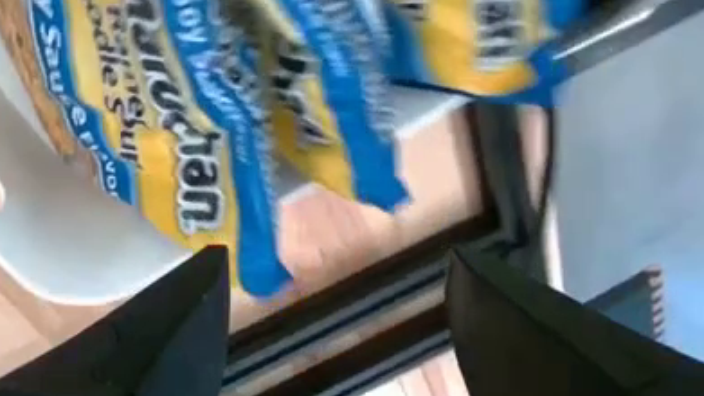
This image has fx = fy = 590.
Comparing the spot at (431, 44) with the spot at (159, 355), the nearer to the camera is the spot at (159, 355).
Comparing the spot at (263, 132) with the spot at (379, 197), the nearer to the camera is the spot at (263, 132).
Comparing the spot at (415, 350) with the spot at (679, 242), the nearer to the camera is the spot at (415, 350).
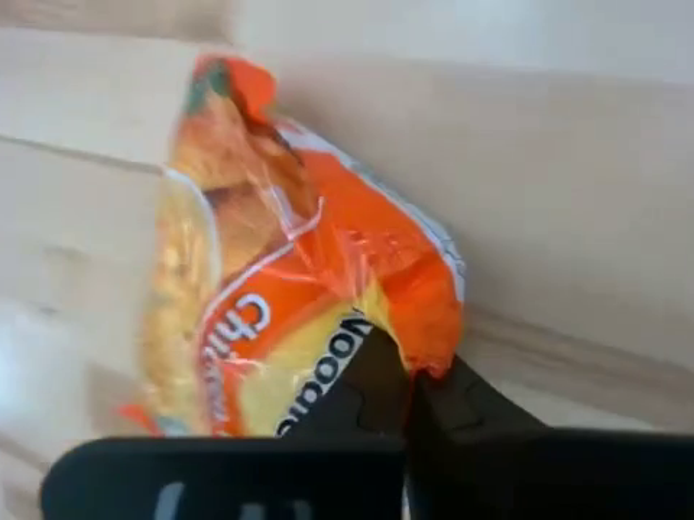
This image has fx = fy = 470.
Comparing the spot at (73, 35) with the spot at (606, 52), the nearer to the camera is the spot at (606, 52).
Comparing the spot at (662, 155) with the spot at (10, 230), the nearer to the camera is the spot at (662, 155).
Comparing the spot at (148, 137) with the spot at (41, 208), the nearer to the camera is the spot at (148, 137).
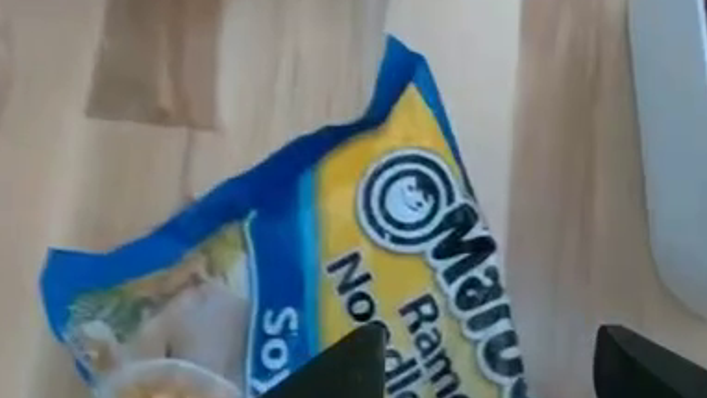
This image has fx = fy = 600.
Comparing the spot at (186, 345) with the spot at (124, 239), the nearer to the camera is the spot at (186, 345).
Comparing the spot at (43, 50) with the spot at (678, 19), the nearer to the camera is the spot at (678, 19).
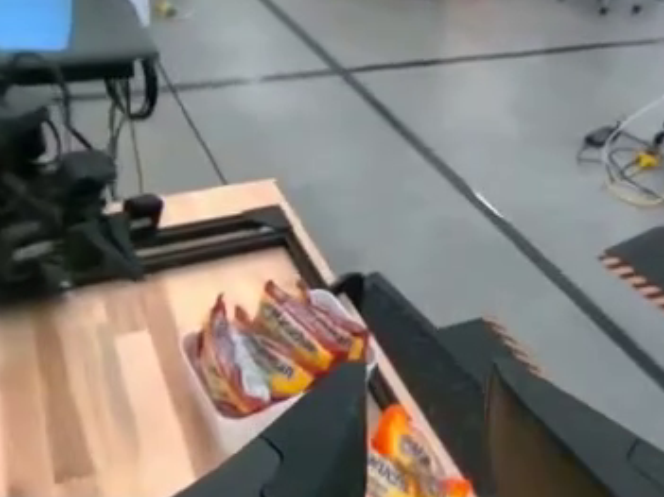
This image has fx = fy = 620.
Comparing the spot at (492, 157) with the spot at (184, 278), the nearer to the camera is the spot at (184, 278).
Comparing the spot at (530, 140) with the spot at (506, 237), the nearer to the camera is the spot at (506, 237).
